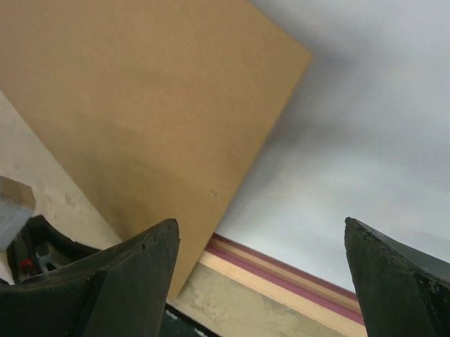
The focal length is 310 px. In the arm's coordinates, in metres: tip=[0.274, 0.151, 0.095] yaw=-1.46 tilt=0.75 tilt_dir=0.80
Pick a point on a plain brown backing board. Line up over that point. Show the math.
Plain brown backing board: pixel (146, 83)
Spot straight below the gripper: (318, 185)
Gap right in the image ≈ -0.152 m
Gap up in the image ≈ 0.071 m
Image right, in the arm's axes = (cos(yaw), sin(yaw)) = (cos(-1.46), sin(-1.46)) = (0.111, -0.994)
Image up, in the arm's axes = (-sin(yaw), cos(yaw)) = (0.994, 0.111)
Move = gap right × image right + gap up × image up = -0.152 × (0.111, -0.994) + 0.071 × (0.994, 0.111) = (0.054, 0.159) m
New position = tip + move = (0.274, 0.151) + (0.054, 0.159) = (0.328, 0.310) m
Distance to move = √(0.054² + 0.159²) = 0.168 m
Lined up to begin with (within 0.02 m)? 0.168 ≥ 0.02, so no
